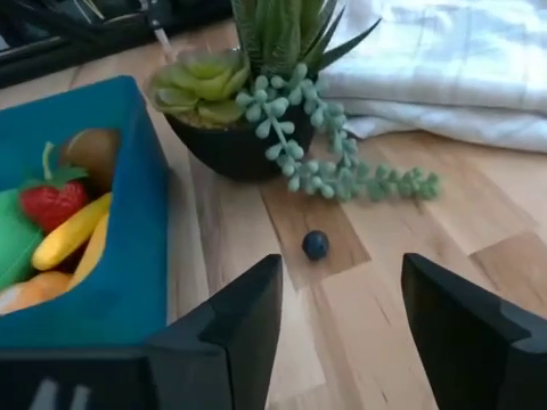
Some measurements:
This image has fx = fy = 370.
Going by the picture, should the brown kiwi be shifted left or right to make it more off-centre?
Answer:
left
Swinging the camera left or right would put the yellow banana closer to the centre of view. Which is it?
Answer:
left
To measure how far the brown kiwi is from the gripper, holding the tape's zero end at the gripper, which way would the tape run as seen from the camera, right or left?
Answer:
left
